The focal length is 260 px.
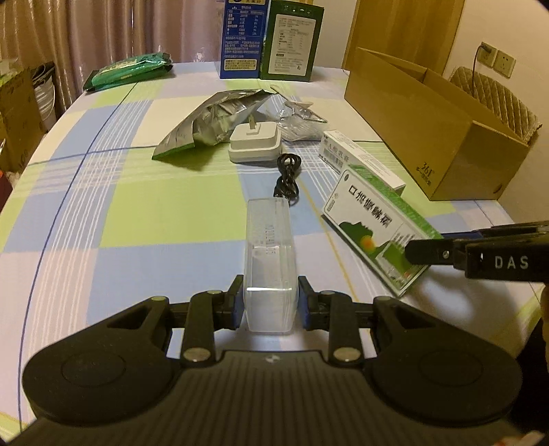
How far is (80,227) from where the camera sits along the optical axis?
0.681ft

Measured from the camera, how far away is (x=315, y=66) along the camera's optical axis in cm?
68.3

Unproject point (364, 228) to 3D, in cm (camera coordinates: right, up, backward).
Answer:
(7.9, -0.8, -21.1)

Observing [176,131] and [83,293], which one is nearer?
[83,293]

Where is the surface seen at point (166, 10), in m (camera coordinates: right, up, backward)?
(-0.570, 1.120, -0.941)

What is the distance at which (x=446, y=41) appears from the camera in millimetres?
657

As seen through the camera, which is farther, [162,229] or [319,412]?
[162,229]

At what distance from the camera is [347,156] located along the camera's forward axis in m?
0.294

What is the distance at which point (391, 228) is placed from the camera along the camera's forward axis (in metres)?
0.188

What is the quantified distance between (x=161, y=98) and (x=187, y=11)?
3.620 feet

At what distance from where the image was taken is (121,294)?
0.173m

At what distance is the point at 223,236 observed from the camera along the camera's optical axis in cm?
22.7

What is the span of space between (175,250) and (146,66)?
492 mm

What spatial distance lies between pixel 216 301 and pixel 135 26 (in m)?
1.520

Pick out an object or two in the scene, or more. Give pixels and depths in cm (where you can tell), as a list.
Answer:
- crinkled clear wrapper (299,120)
- coiled black cable (288,178)
- clear plastic case (269,261)
- blue carton (240,41): 45.4 cm
- green carton (292,45): 47.8 cm
- white charging dock (256,146): 29.4 cm

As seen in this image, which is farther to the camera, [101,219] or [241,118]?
[241,118]

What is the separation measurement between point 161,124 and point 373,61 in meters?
0.384

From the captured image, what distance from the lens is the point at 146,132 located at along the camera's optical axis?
33.4 cm
